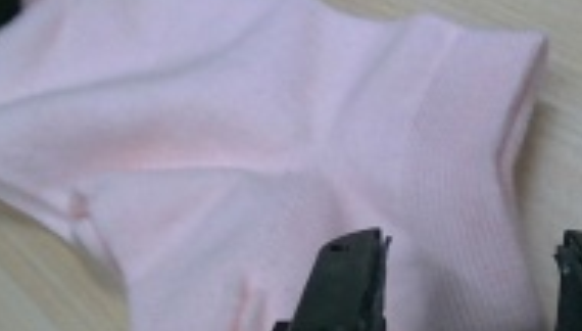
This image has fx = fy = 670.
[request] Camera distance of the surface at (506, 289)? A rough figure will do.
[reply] 11 centimetres
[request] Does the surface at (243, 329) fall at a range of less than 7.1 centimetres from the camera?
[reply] nope
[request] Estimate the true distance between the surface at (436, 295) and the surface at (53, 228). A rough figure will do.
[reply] 10 centimetres
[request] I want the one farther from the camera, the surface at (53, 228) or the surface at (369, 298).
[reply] the surface at (53, 228)
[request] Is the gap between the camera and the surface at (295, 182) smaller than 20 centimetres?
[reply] yep
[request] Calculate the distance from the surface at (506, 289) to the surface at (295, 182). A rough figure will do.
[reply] 4 centimetres
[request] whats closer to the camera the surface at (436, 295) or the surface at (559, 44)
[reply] the surface at (436, 295)
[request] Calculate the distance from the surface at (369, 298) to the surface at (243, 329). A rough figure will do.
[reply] 4 centimetres
